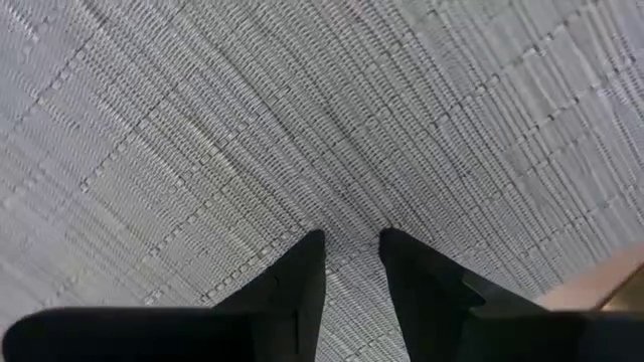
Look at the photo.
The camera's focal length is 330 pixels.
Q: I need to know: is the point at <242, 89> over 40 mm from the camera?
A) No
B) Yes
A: B
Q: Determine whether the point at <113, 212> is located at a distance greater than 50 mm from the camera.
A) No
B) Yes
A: B
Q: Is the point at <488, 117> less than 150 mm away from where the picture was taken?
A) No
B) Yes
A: B
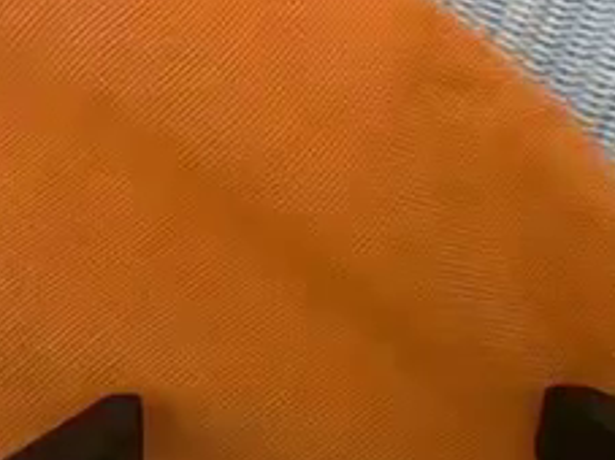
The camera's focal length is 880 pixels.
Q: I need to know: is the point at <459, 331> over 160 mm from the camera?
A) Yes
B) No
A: B
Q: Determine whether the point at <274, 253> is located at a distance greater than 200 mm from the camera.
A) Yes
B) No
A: B
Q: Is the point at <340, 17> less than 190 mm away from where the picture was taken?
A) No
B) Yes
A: B
